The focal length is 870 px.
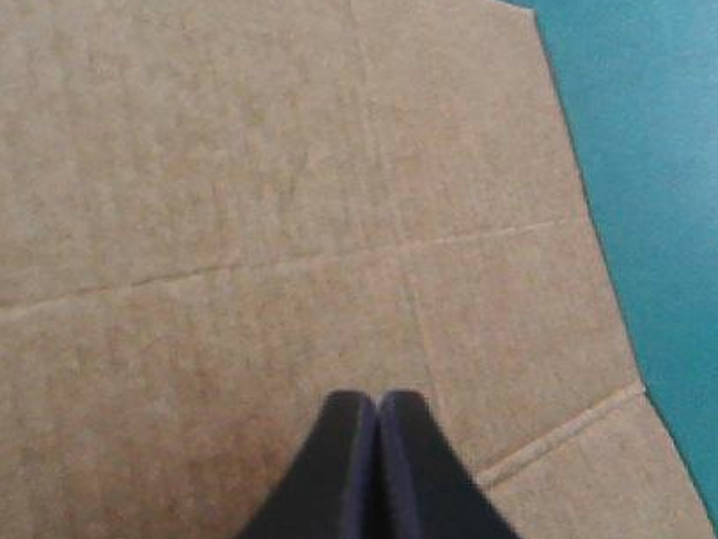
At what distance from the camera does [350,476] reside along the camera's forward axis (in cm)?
9.5

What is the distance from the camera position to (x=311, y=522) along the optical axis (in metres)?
0.086

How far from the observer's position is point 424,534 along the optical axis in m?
0.085

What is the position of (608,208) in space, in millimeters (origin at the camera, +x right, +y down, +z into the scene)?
(64, -16, 225)

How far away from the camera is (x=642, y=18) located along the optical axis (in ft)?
0.708

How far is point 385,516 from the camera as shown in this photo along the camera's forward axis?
0.319ft

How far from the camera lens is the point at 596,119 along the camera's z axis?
22.4cm

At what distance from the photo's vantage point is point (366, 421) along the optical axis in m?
0.110

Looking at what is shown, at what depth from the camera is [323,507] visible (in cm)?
8.9

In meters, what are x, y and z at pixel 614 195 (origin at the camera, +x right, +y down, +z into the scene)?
(0.065, -0.019, 0.224)

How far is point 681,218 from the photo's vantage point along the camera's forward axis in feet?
0.705

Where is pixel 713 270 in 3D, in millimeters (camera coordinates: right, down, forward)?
(86, 0, 212)

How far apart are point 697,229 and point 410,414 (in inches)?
5.13
